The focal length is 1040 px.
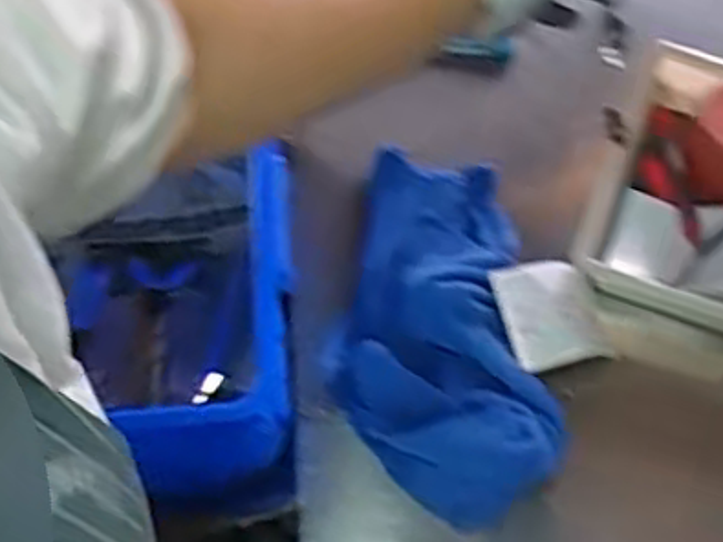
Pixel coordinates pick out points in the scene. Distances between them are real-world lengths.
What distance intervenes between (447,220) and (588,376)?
6.53 inches

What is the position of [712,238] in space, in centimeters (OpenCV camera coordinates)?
(28.5, -2.7, 83.2)

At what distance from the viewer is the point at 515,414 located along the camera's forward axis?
0.737 meters

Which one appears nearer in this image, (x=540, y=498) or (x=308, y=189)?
(x=540, y=498)

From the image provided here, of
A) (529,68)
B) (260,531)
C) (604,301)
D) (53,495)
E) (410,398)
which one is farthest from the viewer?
(260,531)

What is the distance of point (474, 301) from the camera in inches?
30.42

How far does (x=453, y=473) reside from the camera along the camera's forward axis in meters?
0.722

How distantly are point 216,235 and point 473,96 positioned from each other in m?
0.254

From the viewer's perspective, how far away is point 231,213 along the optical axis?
0.929m

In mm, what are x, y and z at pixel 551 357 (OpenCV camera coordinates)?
(145, 66, 786)

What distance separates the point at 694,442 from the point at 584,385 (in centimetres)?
9.2

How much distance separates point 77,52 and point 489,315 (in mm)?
464

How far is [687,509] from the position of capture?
2.433 feet

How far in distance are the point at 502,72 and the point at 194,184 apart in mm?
283

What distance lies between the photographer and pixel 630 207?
2.836 ft

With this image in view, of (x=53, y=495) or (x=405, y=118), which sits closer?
(x=53, y=495)

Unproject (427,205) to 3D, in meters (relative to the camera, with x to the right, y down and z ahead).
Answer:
(0.053, -0.052, 0.838)

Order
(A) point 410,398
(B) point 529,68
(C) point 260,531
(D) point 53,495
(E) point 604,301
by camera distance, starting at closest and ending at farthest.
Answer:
(D) point 53,495, (A) point 410,398, (E) point 604,301, (B) point 529,68, (C) point 260,531

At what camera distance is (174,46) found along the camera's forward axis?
17.04 inches

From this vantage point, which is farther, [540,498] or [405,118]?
[405,118]

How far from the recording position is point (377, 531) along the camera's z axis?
0.751m

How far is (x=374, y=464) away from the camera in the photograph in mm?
782

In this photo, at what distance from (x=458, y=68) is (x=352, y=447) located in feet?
1.159
